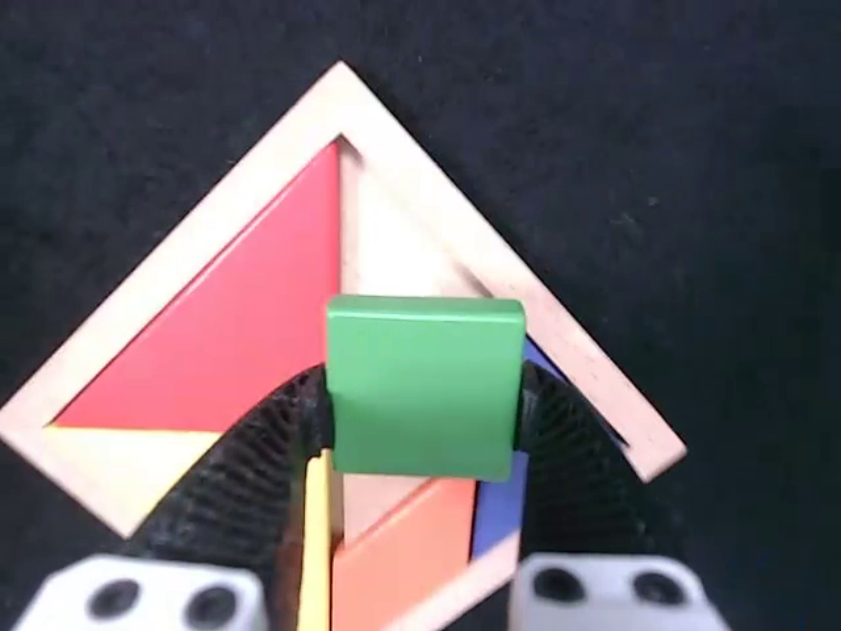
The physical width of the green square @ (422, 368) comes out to 3.9 cm.
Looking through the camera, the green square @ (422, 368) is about 12.0 cm away.
